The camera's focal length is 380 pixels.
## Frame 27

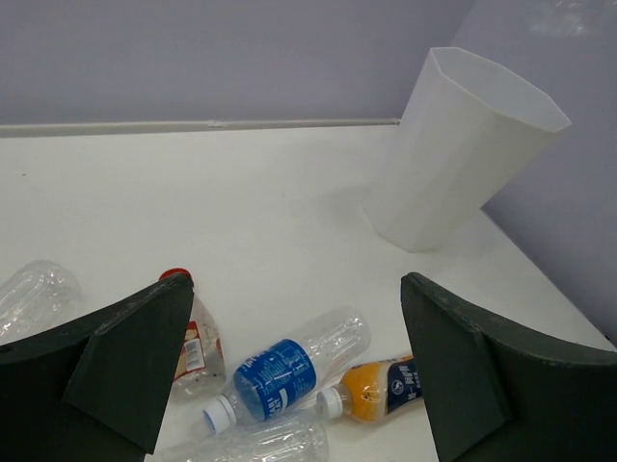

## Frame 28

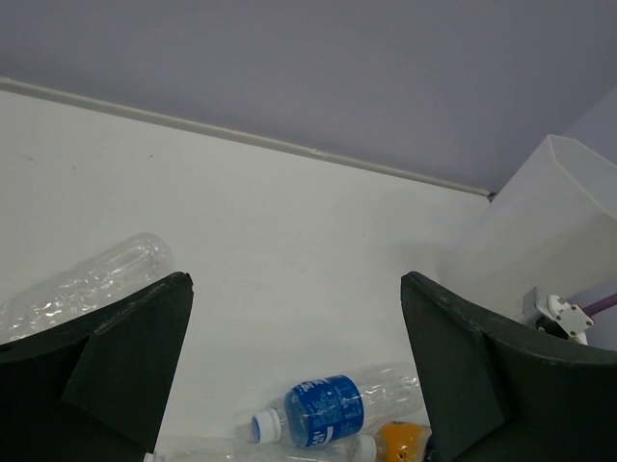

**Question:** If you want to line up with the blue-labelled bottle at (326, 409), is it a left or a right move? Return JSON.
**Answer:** {"answer": "right"}

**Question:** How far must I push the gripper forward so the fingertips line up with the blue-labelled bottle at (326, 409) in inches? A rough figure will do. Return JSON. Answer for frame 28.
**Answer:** {"answer_in": 1}

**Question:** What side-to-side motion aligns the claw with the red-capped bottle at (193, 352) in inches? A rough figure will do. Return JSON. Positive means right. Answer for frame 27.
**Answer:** {"right_in": -4}

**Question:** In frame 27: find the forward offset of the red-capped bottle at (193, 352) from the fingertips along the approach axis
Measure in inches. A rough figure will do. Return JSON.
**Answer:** {"answer_in": 3}

